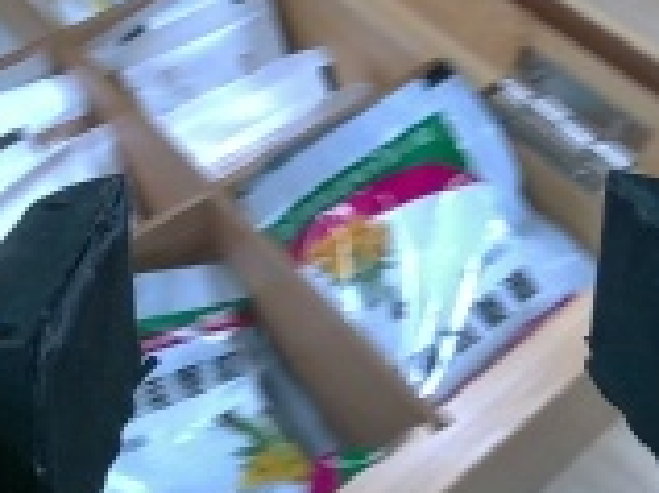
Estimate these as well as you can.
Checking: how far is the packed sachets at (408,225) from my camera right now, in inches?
8.4 in
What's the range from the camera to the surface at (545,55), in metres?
0.217 m
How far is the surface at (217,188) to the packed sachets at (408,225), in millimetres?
47 mm
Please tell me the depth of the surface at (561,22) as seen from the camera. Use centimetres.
21.5 cm
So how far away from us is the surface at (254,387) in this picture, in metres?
0.197 m
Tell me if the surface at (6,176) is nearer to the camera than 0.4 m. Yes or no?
Yes
